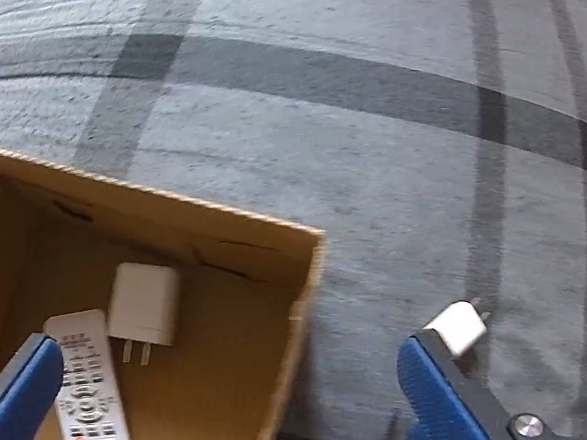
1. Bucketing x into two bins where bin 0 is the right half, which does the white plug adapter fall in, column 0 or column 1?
column 1
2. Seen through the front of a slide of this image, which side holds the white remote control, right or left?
left
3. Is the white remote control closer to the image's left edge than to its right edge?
yes
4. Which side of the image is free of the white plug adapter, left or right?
right
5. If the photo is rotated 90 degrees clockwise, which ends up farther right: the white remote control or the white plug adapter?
the white plug adapter
